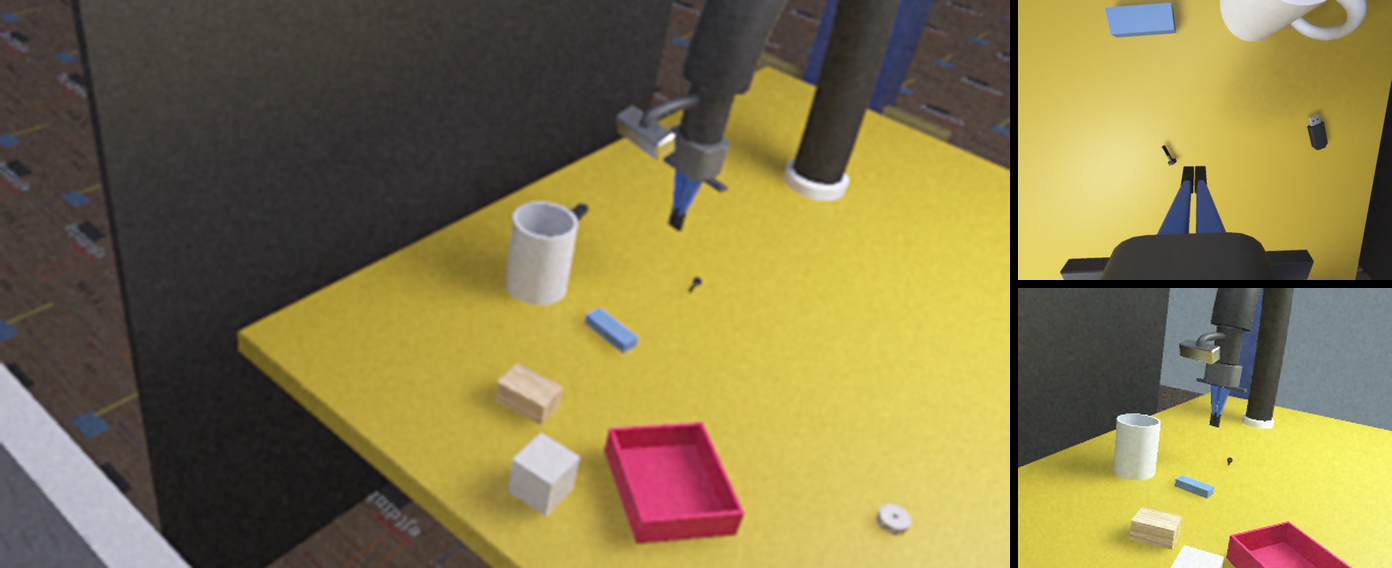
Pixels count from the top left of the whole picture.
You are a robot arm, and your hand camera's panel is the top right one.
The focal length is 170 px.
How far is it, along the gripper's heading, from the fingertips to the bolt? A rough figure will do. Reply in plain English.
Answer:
The fingertips would draw level with the bolt after a forward move of 7 centimetres.
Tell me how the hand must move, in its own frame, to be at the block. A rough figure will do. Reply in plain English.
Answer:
I can touch the block with my fingertips by moving 5 centimetres left, 13 centimetres up and 7 centimetres forward.
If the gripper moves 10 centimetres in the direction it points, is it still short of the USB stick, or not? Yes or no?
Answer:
no
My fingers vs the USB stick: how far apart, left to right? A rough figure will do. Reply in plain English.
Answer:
The side-to-side move that centers the gripper on the USB stick is 15 centimetres right.
